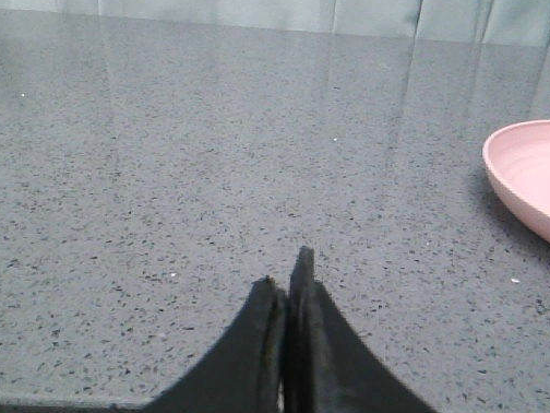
Input: For this image, determine the depth of the point at column 33, row 4.
Output: ~0.733 m
Input: Range to the point at column 264, row 266?
Output: ~0.244 m
Input: How far is the point at column 419, row 233 from where the picture was taken?
Output: ~0.275 m
Input: What depth does the camera see the point at column 531, row 153 at?
Output: ~0.349 m
Input: how far away is the point at column 531, row 153 from the point at column 199, row 105
Output: ~0.252 m
Input: Could you estimate how far the point at column 139, row 298 is from the camera?
Output: ~0.221 m
